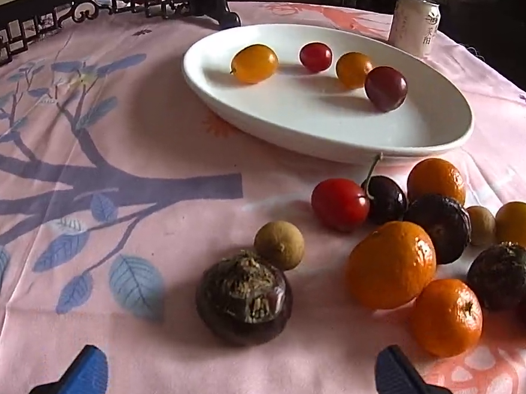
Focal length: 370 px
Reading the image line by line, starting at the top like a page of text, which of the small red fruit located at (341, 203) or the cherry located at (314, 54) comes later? the small red fruit
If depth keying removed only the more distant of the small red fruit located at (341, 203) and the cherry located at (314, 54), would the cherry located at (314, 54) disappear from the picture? yes
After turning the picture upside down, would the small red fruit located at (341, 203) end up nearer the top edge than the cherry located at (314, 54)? yes
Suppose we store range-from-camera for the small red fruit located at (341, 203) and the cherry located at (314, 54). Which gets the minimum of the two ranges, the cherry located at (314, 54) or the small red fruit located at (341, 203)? the small red fruit
